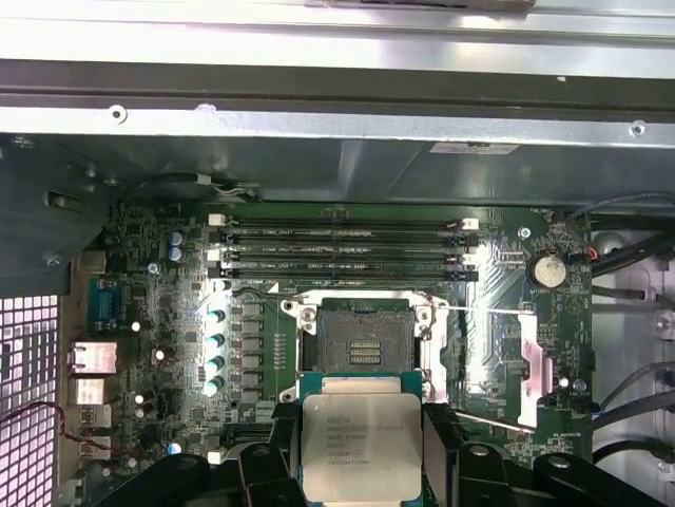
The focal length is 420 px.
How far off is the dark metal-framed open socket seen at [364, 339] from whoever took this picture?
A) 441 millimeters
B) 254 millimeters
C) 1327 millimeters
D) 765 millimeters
B

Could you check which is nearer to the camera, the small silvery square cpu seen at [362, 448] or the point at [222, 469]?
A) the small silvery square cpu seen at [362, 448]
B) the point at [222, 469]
B

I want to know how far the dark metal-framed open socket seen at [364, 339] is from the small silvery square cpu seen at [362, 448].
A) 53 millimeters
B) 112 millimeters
B

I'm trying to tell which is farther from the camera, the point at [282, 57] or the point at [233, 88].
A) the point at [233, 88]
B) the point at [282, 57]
B

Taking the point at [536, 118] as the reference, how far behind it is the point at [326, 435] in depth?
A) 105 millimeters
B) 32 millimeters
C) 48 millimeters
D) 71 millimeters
B

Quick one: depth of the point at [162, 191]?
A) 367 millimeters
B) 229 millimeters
B

